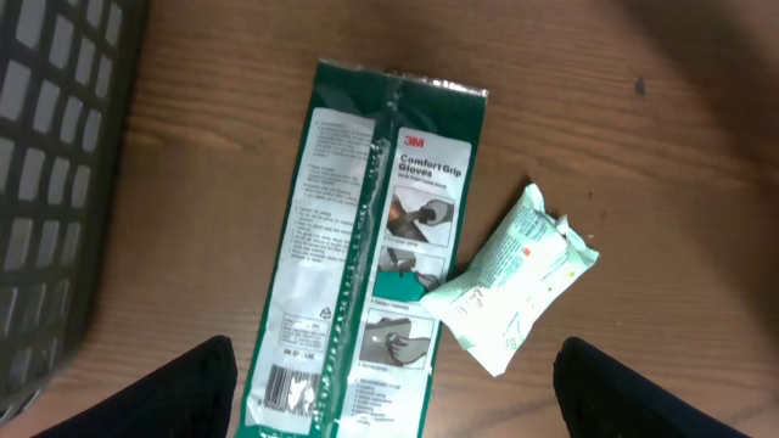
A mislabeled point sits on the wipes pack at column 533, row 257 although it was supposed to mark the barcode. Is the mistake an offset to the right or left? right
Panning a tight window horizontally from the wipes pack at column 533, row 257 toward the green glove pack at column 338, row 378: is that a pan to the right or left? left
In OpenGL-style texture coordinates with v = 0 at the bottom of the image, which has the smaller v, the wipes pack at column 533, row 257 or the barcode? the barcode
